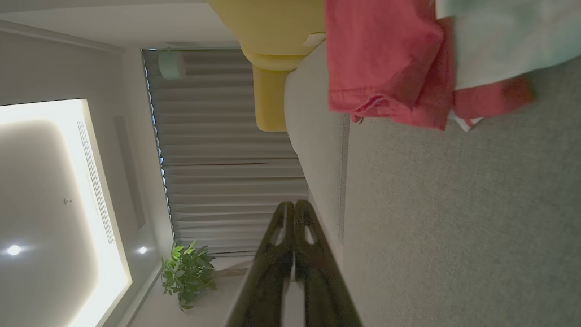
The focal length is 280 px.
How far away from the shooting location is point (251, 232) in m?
4.294

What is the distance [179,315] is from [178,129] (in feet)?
7.872

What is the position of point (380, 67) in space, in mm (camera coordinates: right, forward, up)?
(55, 173, 58)

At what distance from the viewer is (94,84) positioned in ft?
10.028

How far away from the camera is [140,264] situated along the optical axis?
374.5 cm

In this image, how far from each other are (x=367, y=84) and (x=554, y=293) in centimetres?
14.7

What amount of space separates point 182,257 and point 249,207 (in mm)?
1153

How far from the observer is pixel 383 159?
0.271 m

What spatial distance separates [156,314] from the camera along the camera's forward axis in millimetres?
3174

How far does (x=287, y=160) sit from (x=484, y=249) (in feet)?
12.730

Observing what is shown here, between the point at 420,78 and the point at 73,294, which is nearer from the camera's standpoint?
the point at 420,78

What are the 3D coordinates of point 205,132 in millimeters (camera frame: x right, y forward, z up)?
(-1166, 3885, 423)

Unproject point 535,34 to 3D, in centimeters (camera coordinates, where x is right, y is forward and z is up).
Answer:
(9.6, 10.9, 5.1)

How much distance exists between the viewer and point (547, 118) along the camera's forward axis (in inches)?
4.55

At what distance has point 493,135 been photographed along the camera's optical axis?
14.3cm

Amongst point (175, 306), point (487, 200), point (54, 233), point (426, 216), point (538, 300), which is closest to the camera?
point (538, 300)

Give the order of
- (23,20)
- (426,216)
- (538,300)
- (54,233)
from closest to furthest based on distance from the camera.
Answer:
(538,300), (426,216), (23,20), (54,233)

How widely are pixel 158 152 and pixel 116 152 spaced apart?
57.6 centimetres

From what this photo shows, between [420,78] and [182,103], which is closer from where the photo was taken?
[420,78]

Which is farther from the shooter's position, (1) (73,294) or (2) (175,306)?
(2) (175,306)

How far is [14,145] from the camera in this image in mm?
1995

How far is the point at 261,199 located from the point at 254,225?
44.1 cm

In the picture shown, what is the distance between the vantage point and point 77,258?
98.53 inches
